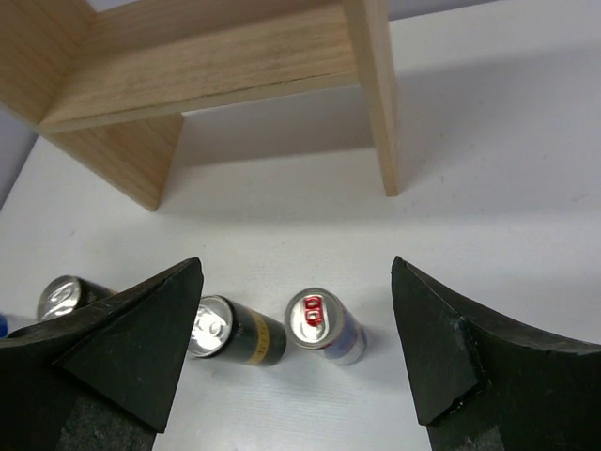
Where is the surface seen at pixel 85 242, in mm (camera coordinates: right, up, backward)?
(-376, -33, -619)

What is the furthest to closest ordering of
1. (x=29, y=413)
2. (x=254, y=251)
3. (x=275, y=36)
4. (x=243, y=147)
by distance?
(x=243, y=147), (x=254, y=251), (x=275, y=36), (x=29, y=413)

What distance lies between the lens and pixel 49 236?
65.4 centimetres

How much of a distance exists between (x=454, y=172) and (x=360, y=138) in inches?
5.63

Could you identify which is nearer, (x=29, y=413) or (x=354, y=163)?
(x=29, y=413)

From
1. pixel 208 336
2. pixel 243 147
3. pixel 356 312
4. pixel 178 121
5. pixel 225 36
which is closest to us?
pixel 208 336

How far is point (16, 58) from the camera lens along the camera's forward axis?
39.7 centimetres

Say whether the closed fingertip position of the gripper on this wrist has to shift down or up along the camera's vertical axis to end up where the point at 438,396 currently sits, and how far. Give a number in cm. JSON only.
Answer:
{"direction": "down", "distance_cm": 2.6}

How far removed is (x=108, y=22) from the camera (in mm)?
476

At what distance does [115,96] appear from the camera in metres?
0.397

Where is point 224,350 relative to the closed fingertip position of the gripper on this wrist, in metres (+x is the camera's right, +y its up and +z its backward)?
(-0.066, -0.091, -0.169)

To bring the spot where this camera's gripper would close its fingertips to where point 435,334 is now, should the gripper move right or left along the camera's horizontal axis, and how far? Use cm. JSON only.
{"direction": "right", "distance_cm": 3.9}

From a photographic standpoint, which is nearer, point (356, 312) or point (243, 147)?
point (356, 312)

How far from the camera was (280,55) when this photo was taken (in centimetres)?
34.3

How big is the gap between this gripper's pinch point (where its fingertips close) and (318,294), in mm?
175

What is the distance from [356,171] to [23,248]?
0.611 meters

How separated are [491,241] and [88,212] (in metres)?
0.642

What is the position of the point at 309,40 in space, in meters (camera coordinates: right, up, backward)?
(0.001, 0.169, -0.340)

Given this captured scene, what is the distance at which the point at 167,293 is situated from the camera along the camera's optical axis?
0.380 ft

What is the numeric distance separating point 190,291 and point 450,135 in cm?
45.7

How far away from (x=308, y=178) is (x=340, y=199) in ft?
0.204

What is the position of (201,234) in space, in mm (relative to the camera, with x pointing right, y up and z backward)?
(-160, -16, -553)

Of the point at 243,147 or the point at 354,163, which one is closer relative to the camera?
the point at 354,163

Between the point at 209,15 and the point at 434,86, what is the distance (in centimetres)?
32.6

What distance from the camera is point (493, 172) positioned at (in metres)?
0.459

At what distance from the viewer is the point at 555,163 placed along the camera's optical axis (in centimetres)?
44.0

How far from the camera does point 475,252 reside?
0.424 meters
